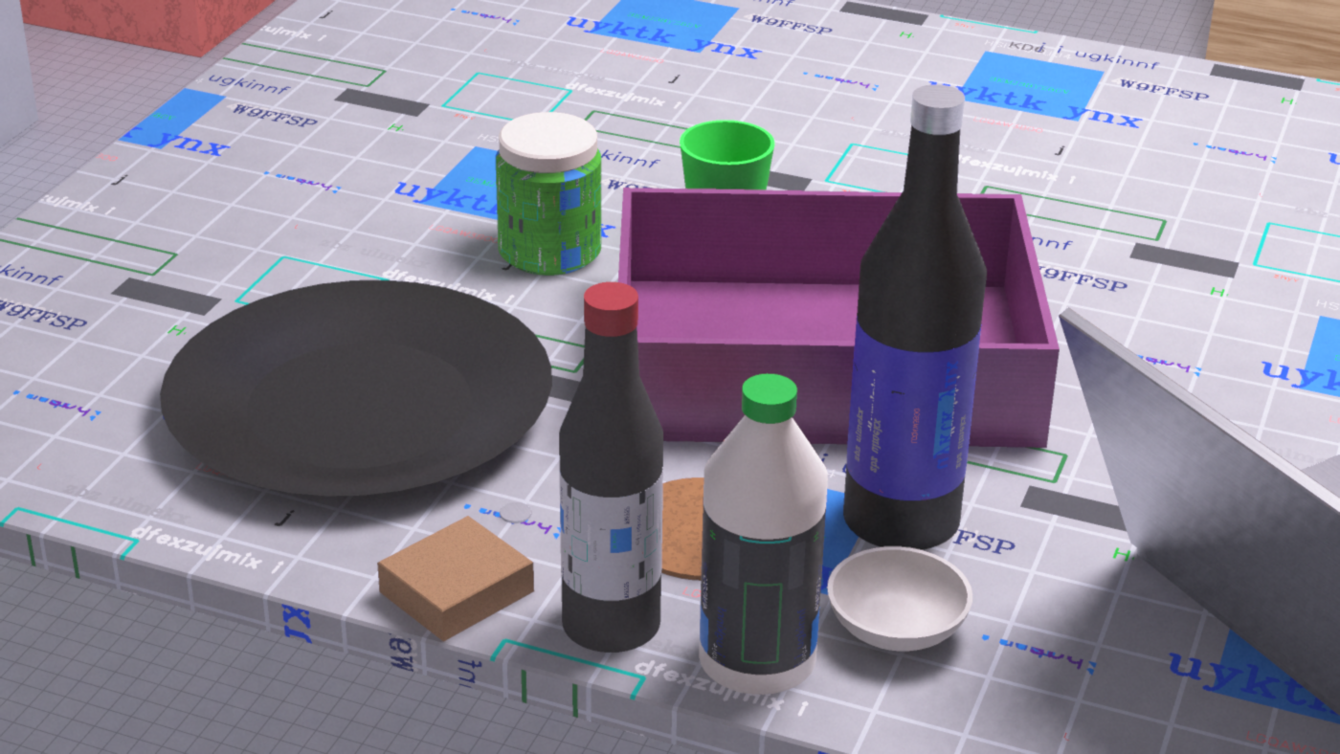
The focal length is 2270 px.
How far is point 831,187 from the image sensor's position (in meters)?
1.835

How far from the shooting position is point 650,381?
1.507 meters

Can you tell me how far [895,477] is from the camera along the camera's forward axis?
4.617ft

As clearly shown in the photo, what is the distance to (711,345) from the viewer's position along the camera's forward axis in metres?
1.491

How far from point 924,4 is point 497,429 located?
96.39 inches

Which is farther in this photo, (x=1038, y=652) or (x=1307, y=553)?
(x=1038, y=652)

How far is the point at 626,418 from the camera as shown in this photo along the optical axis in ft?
4.168

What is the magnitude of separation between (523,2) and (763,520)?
39.07 inches

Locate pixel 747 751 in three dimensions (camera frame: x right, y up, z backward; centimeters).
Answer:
(4.4, -21.6, -130.7)

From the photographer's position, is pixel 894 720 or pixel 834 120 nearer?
pixel 894 720

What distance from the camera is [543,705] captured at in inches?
53.15

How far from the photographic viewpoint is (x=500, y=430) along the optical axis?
4.972ft

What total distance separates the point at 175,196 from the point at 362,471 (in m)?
0.423

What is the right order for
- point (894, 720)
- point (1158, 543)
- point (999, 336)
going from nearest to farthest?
point (894, 720) < point (1158, 543) < point (999, 336)

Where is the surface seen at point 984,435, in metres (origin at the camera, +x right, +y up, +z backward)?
(0.212, -0.040, -1.529)

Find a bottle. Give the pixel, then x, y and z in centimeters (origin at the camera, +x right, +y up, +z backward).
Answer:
(916,346), at (14.7, 1.8, -135.2)

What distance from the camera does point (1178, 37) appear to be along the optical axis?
371.6 centimetres

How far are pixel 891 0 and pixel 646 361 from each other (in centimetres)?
243.9
